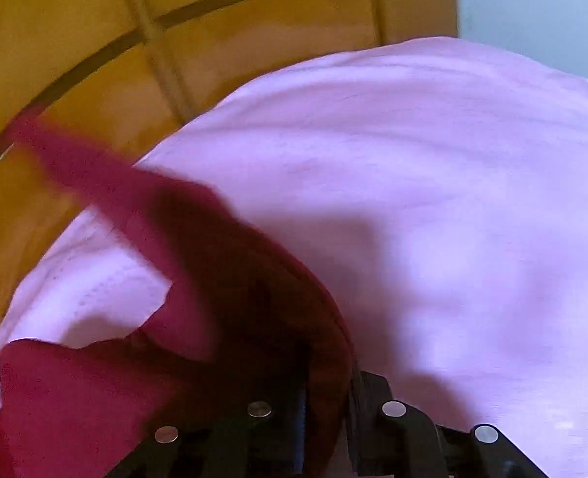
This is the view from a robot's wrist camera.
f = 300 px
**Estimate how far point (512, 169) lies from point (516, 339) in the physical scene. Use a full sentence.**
From point (516, 339) to point (512, 169) it is 10.8cm.

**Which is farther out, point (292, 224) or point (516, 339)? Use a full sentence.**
Between point (292, 224) and point (516, 339), the one lying at greater depth is point (292, 224).

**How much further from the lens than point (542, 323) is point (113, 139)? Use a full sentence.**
Seen from the camera, point (113, 139) lies further off than point (542, 323) by about 18.0cm.

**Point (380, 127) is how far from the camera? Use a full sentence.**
Point (380, 127) lies at roughly 19.0cm from the camera.

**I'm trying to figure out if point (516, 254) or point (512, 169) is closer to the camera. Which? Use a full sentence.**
Of point (516, 254) and point (512, 169), the lower depth value goes to point (516, 254).

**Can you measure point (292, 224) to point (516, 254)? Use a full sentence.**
The distance separating point (292, 224) and point (516, 254) is roughly 11.0cm.

